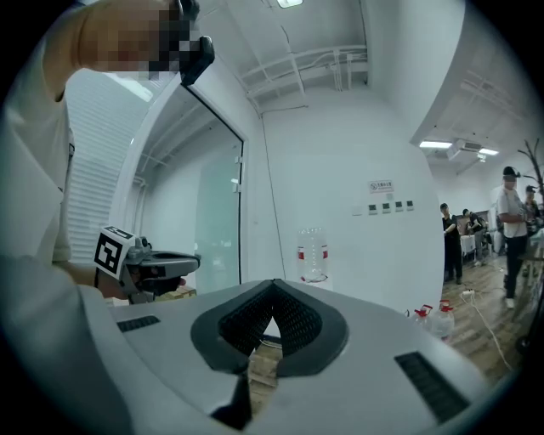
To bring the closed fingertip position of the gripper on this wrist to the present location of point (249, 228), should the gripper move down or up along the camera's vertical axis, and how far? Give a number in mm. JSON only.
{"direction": "down", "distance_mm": 62}

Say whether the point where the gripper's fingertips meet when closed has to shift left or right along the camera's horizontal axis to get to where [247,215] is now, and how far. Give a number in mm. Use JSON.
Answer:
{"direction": "left", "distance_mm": 240}

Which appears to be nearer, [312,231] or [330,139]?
[312,231]

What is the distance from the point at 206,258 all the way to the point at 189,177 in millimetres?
1509

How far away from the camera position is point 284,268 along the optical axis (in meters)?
1.22

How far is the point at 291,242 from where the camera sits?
1.24 metres

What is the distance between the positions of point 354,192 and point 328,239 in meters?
0.51

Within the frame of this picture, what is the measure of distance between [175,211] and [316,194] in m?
2.41

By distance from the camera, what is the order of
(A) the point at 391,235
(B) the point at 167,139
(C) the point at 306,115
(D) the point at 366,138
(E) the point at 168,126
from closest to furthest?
(A) the point at 391,235, (D) the point at 366,138, (C) the point at 306,115, (E) the point at 168,126, (B) the point at 167,139

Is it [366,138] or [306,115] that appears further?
[306,115]

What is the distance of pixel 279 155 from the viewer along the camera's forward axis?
1.45 metres

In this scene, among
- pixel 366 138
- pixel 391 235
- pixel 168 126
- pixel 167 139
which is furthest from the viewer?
pixel 167 139

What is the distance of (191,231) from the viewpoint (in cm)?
174.1

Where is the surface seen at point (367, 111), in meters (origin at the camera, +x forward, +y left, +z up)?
(1.096, -1.168, 1.305)

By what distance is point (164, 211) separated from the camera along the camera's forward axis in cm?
229.3

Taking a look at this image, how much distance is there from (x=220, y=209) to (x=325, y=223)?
108.0cm

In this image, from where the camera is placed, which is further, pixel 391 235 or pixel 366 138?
pixel 366 138

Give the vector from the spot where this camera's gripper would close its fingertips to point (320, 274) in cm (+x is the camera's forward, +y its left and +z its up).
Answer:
(82.6, -37.9, -40.2)

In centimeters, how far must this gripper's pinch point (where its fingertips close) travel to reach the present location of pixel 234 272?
121.2

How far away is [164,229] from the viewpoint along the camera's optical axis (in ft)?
7.22

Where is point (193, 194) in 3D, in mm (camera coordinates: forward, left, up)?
(1851, 1273, 358)

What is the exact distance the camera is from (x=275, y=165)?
144.0cm

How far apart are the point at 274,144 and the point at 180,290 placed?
2.45 m

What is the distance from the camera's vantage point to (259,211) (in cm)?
141.5

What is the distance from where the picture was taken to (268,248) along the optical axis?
51.82 inches

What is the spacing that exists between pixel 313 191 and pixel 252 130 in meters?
1.11

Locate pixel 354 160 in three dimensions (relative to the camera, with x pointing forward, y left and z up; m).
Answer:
(1.118, -0.824, 0.582)
